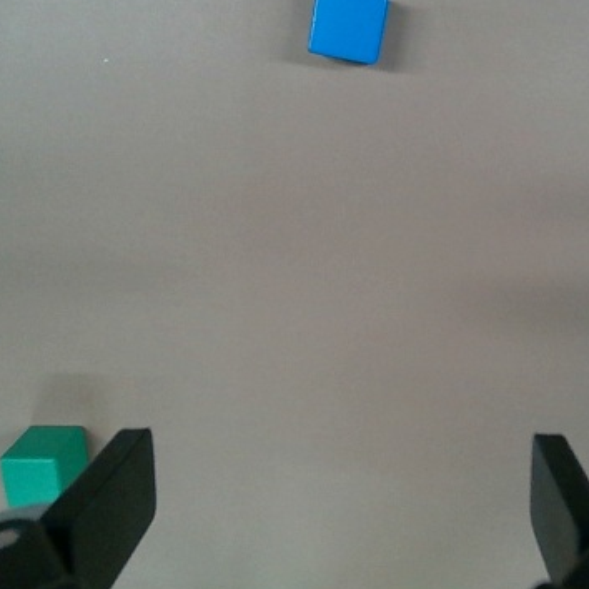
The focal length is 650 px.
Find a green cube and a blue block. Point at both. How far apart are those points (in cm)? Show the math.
Green cube: pixel (45, 458), depth ≈ 53.8 cm
Blue block: pixel (348, 20), depth ≈ 44.6 cm
Gap in the image plane ≈ 42.9 cm
Depth gap = 53.8 - 44.6 = 9.2 cm
Distance = √(gap in the image plane² + depth gap²) = √(42.9² + 9.2²) = 43.9 cm
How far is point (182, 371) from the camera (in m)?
0.570
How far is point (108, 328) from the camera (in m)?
0.559
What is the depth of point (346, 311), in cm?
55.5
